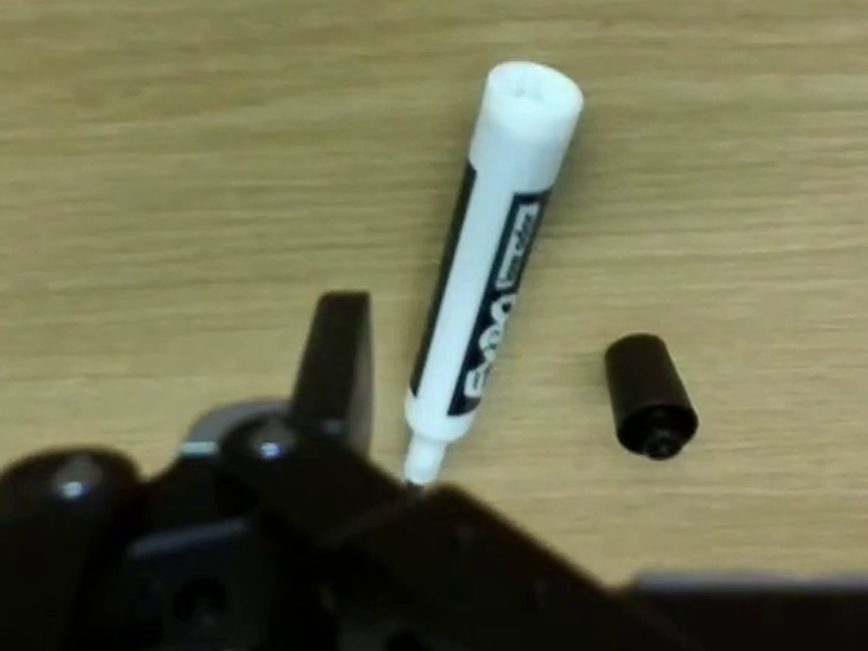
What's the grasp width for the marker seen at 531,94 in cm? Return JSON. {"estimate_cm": 1.6}
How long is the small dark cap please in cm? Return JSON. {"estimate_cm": 3.0}
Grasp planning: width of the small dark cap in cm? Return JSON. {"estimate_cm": 1.7}
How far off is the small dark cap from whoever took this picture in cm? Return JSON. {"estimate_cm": 24.4}
